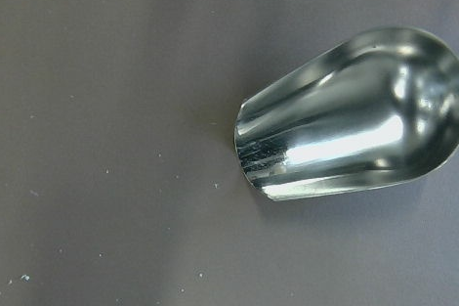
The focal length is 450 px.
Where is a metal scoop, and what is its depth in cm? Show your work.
Position in the image: (357, 116)
Edges: (384, 29), (406, 181)
Apparent span = sqrt((406 - 384)^2 + (181 - 29)^2) = 154 px
Actual span: about 9.7 cm
Distance from the camera = focal length * actual span / apparent span = 450 * 9.7 / 154 = 28.3 cm
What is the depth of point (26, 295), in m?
0.310
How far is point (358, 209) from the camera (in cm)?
32.1
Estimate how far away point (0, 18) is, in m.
0.310
